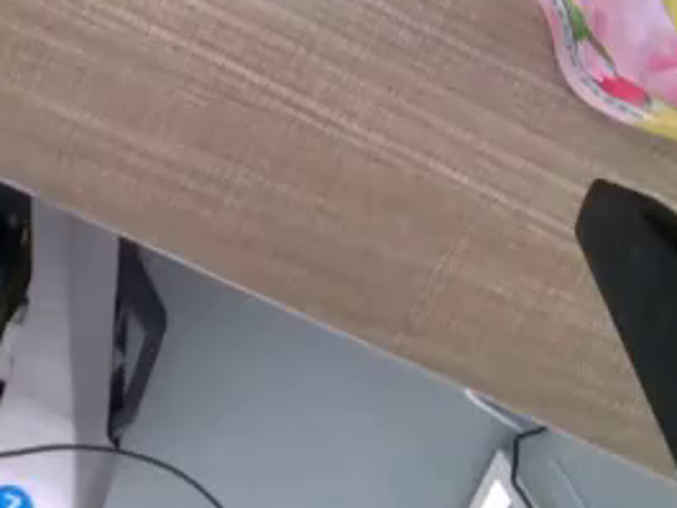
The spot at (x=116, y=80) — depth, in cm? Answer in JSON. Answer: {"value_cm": 26.6}
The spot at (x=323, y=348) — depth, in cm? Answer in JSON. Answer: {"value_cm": 121.7}
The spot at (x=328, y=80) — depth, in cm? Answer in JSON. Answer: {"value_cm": 27.9}
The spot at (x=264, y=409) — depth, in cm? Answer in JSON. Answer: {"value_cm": 123.0}
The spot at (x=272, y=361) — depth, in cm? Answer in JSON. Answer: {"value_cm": 121.6}
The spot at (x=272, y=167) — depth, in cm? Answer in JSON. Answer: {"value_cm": 28.2}
